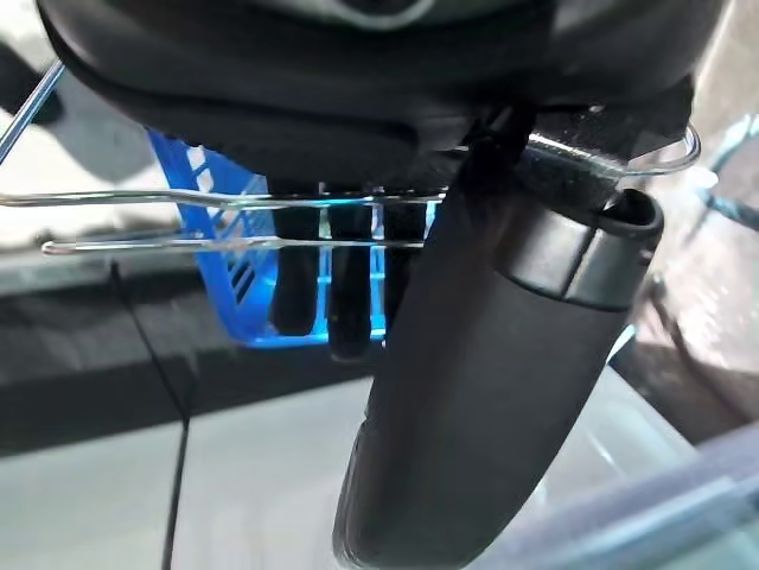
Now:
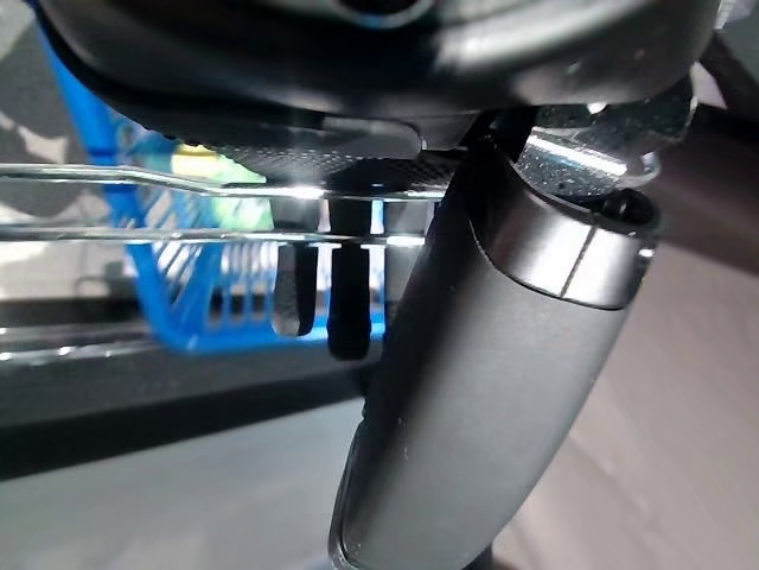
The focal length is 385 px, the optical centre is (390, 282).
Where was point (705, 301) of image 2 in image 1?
out of view
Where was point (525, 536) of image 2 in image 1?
out of view
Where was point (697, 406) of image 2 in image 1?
out of view
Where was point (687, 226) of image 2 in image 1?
out of view
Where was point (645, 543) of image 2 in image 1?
out of view
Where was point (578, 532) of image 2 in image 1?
out of view
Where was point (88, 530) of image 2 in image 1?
[322, 449]
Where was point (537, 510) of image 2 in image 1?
out of view
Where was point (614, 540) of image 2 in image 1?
out of view
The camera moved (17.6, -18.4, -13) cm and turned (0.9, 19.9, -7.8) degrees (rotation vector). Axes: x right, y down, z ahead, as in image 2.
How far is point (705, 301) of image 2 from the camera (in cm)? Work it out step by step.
Match in image 1: out of view, so can't triangulate
Depth: about 61.2 cm
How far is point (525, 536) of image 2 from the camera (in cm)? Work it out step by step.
Match in image 1: out of view, so can't triangulate
Depth: about 90.9 cm
